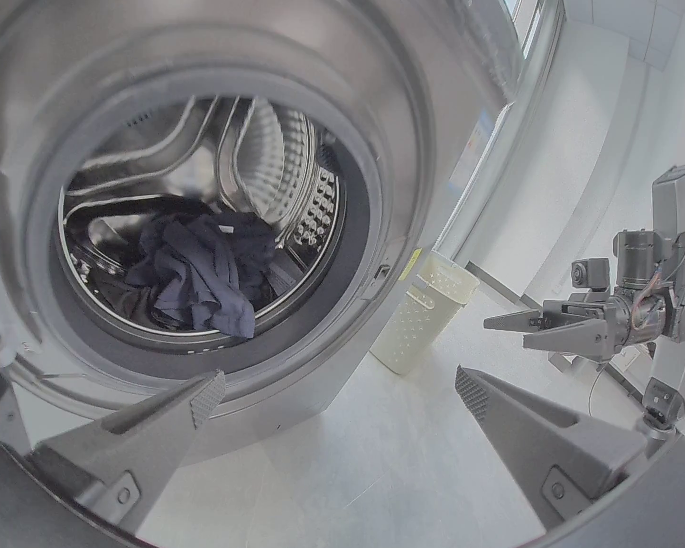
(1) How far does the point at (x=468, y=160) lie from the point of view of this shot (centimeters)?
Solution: 27.7
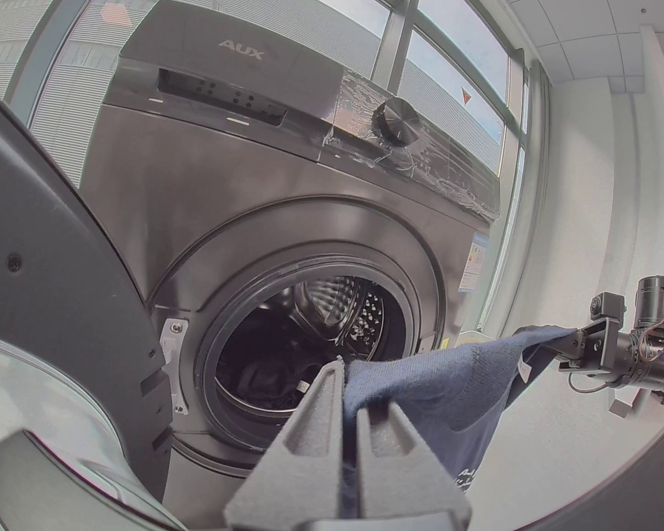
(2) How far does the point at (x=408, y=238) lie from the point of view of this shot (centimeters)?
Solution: 30.7
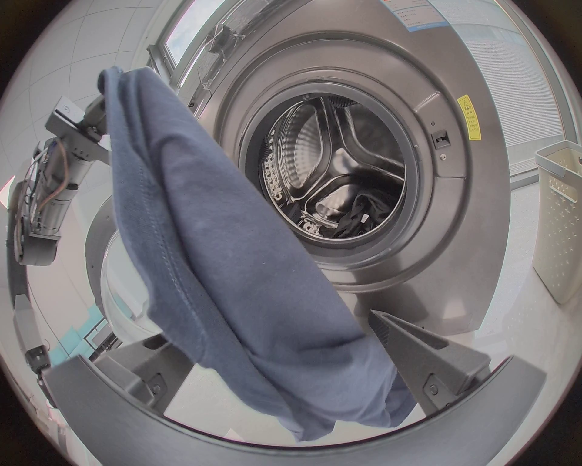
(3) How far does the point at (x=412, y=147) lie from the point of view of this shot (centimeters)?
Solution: 15.0
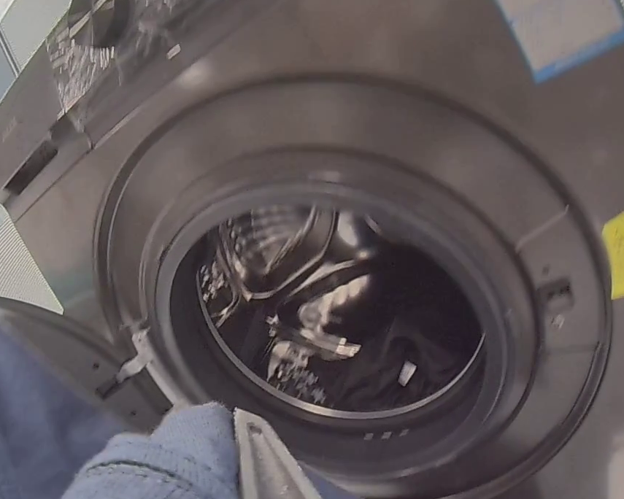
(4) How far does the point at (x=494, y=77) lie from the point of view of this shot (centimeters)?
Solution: 19.7
